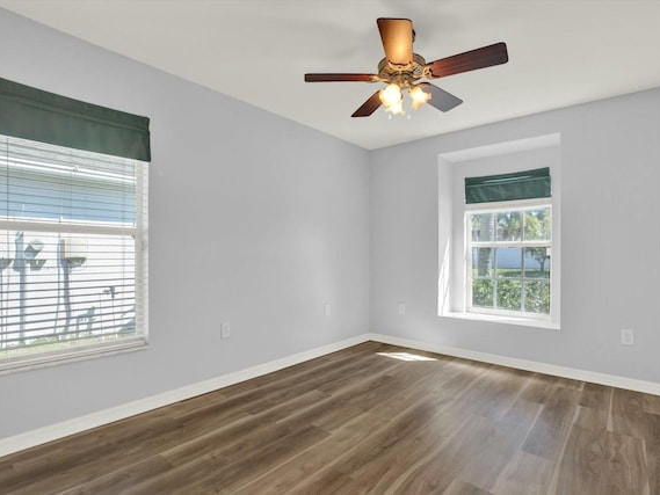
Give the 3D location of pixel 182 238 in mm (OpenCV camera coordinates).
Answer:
(-1175, -74, 2906)

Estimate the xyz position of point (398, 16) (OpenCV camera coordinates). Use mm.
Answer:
(397, -1338, 2106)

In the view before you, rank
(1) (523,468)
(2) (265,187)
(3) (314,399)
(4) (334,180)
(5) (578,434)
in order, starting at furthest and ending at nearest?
(4) (334,180) → (2) (265,187) → (3) (314,399) → (5) (578,434) → (1) (523,468)

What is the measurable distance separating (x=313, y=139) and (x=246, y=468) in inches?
127

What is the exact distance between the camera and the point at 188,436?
91.5 inches

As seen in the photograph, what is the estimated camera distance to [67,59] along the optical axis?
234 centimetres

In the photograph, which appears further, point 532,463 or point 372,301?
point 372,301

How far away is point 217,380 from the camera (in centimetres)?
313

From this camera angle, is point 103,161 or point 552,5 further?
point 103,161

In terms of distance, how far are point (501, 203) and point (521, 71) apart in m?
1.74

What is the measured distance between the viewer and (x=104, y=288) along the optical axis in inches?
99.6

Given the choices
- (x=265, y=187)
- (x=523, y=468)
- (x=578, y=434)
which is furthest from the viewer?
(x=265, y=187)

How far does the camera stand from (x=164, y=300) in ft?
9.13

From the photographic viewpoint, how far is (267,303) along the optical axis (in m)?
3.56

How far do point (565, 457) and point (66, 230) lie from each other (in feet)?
10.9

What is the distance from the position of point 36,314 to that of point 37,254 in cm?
37

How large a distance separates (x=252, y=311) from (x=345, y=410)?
1.27 m

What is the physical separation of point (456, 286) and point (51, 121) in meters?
4.17

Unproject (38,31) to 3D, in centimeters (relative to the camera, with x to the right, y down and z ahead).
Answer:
(-177, -131, 222)

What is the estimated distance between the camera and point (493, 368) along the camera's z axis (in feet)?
12.1

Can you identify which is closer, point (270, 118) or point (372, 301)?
point (270, 118)

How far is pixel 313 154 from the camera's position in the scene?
4.10 m

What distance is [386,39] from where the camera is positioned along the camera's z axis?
1890 millimetres
